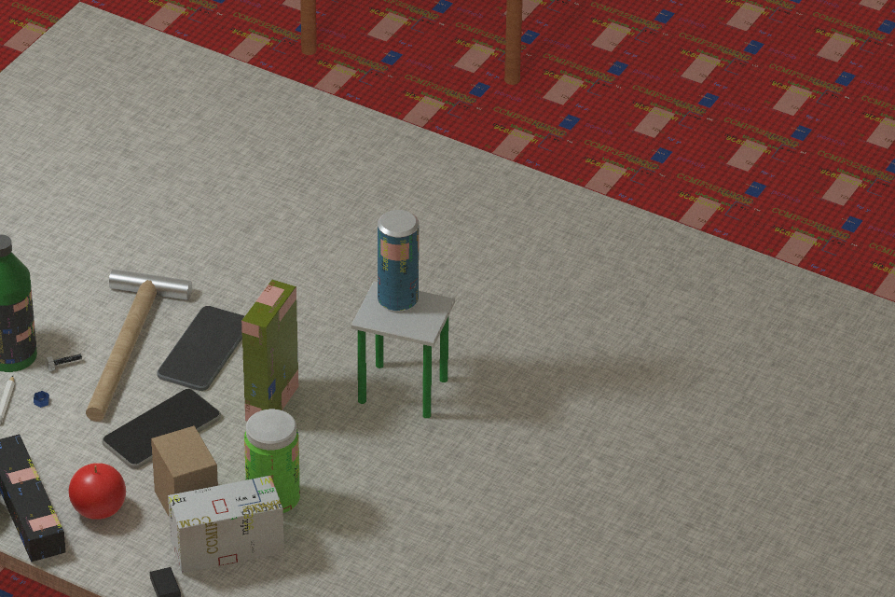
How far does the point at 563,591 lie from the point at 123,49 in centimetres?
126.9

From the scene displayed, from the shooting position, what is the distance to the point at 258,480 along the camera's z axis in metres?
4.242

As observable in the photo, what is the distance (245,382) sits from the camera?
4.393 metres

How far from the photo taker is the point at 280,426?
13.923 feet

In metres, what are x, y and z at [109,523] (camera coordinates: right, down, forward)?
(-0.427, 0.285, 4.294)

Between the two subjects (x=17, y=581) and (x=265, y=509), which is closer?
(x=265, y=509)

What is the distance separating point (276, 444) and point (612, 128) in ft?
6.438

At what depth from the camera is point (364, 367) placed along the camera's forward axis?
4425 millimetres

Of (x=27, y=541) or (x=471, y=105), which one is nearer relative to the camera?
(x=27, y=541)

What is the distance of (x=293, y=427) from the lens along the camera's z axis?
167.03 inches

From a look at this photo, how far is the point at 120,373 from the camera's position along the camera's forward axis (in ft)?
14.704

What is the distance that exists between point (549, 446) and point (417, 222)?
1.136 ft

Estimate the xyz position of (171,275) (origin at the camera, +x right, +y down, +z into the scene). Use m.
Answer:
(-0.379, -0.031, 4.657)

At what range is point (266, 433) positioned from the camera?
4234 mm

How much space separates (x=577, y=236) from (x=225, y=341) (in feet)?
1.750

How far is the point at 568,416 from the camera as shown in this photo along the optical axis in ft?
14.611
